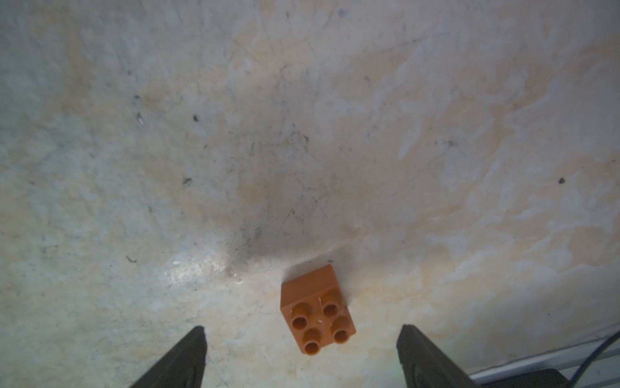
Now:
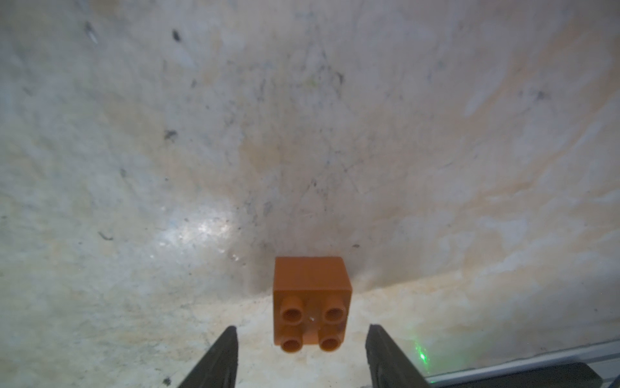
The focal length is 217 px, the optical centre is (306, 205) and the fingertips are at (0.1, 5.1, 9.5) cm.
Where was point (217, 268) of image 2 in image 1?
[217, 284]
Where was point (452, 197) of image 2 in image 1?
[401, 219]
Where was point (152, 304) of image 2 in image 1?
[162, 319]
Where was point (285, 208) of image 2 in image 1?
[271, 232]
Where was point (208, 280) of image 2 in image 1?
[210, 295]
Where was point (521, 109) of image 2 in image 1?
[439, 153]
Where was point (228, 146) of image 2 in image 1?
[228, 187]
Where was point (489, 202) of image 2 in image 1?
[431, 221]
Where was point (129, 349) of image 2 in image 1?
[138, 364]
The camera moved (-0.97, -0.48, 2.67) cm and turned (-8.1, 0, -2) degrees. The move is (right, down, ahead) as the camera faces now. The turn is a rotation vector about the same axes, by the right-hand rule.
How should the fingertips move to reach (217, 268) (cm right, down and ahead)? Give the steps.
Same point in image 1: (217, 284)
Lens distortion: small, but non-square pixels can throw off triangulation
Estimated depth ≈ 9.9 cm
Right of the camera ≈ -4.1 cm
Down from the camera ≈ 2.7 cm
From the fingertips = (right, down, depth) − fingertips = (-4.1, 2.7, 9.9) − (0.1, 5.1, 9.5) = (-4.2, -2.4, 0.4) cm
Between the fingers? no
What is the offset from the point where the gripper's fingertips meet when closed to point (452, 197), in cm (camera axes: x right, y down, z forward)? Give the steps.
Same point in image 1: (401, 219)
Lens distortion: small
Corrected for the turn = (401, 219) rotated by (8.1, 0, 2) degrees = (401, 192)
Shift in x = 401 − 452 = -51 px
Pixels from centre = 401 − 306 = 95 px
Depth = (focal length × move right − pixels from centre × move ahead) / shift = (217 × (-0.97) − 95 × 2.67) / (-51) = (-210.49 − 253.65) / (-51) = -464.14 / (-51) = 9.1 cm
Right of the camera = (x − centre x) × depth / focal length = (452 − 306) × 9.1 / 217 = 6.1 cm
Down from the camera = (y − centre y) × depth / focal length = (197 − 205) × 9.1 / 217 = -0.3 cm
From the fingertips = (right, down, depth) − fingertips = (6.1, -0.3, 9.1) − (0.1, 5.1, 9.5) = (6.0, -5.4, -0.4) cm
Between the fingers? no
